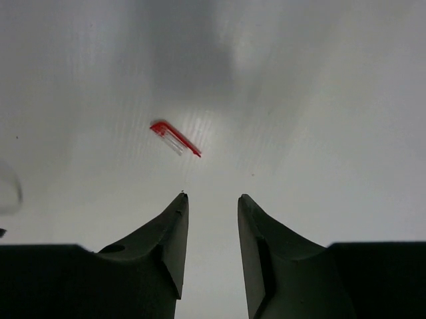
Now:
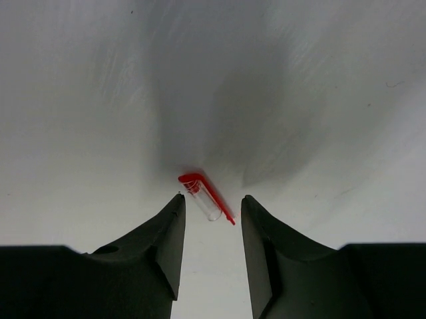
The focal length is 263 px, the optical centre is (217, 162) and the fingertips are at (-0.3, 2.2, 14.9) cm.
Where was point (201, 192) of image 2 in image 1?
[168, 134]
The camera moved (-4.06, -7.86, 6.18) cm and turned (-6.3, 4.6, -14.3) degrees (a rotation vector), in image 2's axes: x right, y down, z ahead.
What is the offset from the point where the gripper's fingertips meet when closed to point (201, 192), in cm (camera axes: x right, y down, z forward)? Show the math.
In image 1: (168, 134)
Lens distortion: small
Without the rotation = (168, 134) rotated by (6.3, -4.6, 14.3) degrees = (157, 89)
Disparity in y = 89 − 192 = -103 px
Pixels from centre = 89 − 162 = -73 px
Depth = (focal length × move down − pixels from centre × move ahead) / disparity = (263 × (-7.86) − (-73) × 6.18) / (-103) = (-2067.18 − (-451.14)) / (-103) = -1616.04 / (-103) = 15.7 cm
Right of the camera = (x − centre x) × depth / focal length = (201 − 217) × 15.7 / 263 = -1.0 cm
Down from the camera = (y − centre y) × depth / focal length = (192 − 162) × 15.7 / 263 = 1.8 cm
Offset = (right, down, depth) − fingertips = (-1.0, 1.8, 15.7) − (-0.3, 2.2, 14.9) = (-0.7, -0.4, 0.8) cm
Between the fingers? maybe
